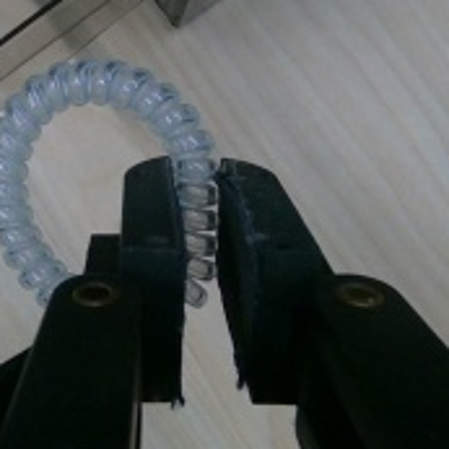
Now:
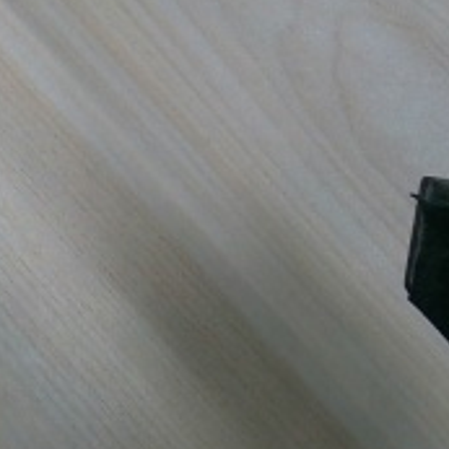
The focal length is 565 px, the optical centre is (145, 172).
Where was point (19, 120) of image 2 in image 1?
out of view
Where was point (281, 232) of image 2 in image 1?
hidden
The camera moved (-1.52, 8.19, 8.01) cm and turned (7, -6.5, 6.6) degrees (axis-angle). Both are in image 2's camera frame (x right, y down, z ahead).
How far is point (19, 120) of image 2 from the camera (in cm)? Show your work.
Same point in image 1: out of view, so can't triangulate
Depth ≈ 14.7 cm
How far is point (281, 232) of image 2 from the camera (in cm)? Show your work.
Same point in image 1: hidden, so can't triangulate
Depth ≈ 13.8 cm
